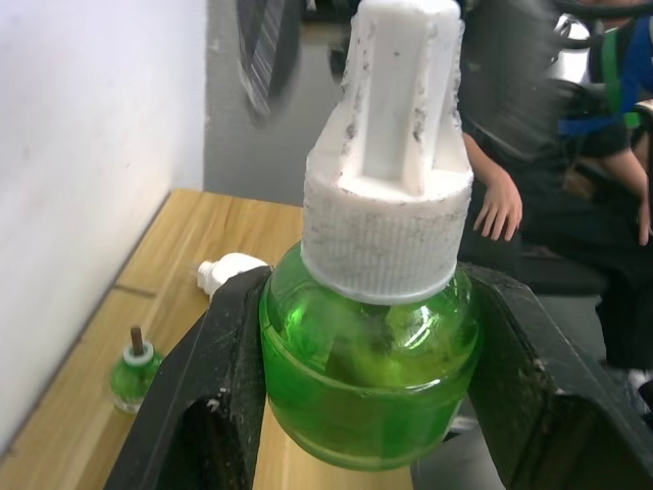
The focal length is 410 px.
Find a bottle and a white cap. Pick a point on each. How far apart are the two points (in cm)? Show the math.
Bottle: pixel (370, 326), depth ≈ 6.5 cm
White cap: pixel (389, 181), depth ≈ 5.9 cm
Difference in the image plane ≈ 2.3 cm
Depth difference = 6.5 - 5.9 = 0.6 cm
Total distance = √(difference in the image plane² + depth difference²) = √(2.3² + 0.6²) = 2.4 cm
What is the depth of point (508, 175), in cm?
91.2
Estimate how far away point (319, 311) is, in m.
0.07
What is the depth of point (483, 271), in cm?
8.2
